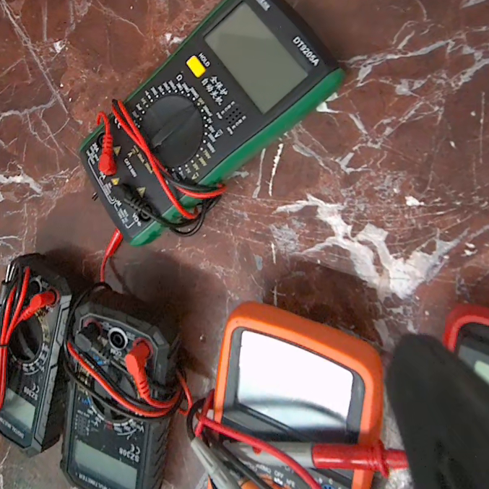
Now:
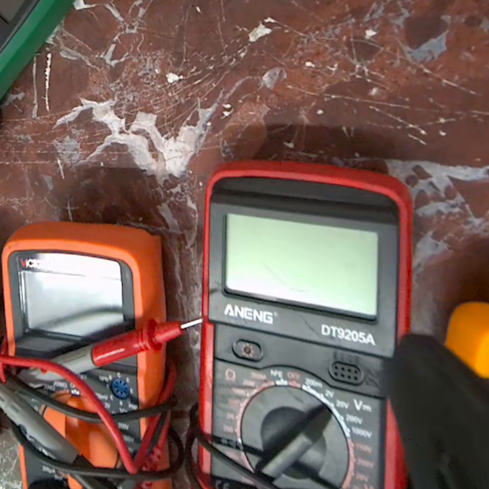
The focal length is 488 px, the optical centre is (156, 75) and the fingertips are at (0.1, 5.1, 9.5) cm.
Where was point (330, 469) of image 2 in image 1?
out of view
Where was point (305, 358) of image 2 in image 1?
out of view
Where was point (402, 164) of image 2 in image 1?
out of view
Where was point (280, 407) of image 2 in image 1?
out of view
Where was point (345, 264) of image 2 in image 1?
out of view
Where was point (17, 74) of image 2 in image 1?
[251, 156]
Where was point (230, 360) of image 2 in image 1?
out of view
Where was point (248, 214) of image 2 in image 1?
out of view
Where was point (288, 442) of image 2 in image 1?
out of view
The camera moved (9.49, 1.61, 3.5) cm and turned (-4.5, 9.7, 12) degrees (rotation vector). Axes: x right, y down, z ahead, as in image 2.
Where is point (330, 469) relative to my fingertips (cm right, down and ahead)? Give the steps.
Match in image 1: out of view, so can't triangulate
Depth ≈ 20.2 cm
Right of the camera ≈ 7.3 cm
Down from the camera ≈ 15.2 cm
Offset = (right, down, depth) - fingertips = (7.3, 15.2, 20.2) - (0.1, 5.1, 9.5) = (7.2, 10.1, 10.7) cm
Would closing now pinch that exact spot? no
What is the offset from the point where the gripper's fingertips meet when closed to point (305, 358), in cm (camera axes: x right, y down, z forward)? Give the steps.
Match in image 1: out of view, so can't triangulate
Depth ≈ 20.7 cm
Right of the camera ≈ 6.4 cm
Down from the camera ≈ 11.2 cm
Offset = (right, down, depth) - fingertips = (6.4, 11.2, 20.7) - (0.1, 5.1, 9.5) = (6.3, 6.1, 11.2) cm
Would closing now pinch that exact spot? no
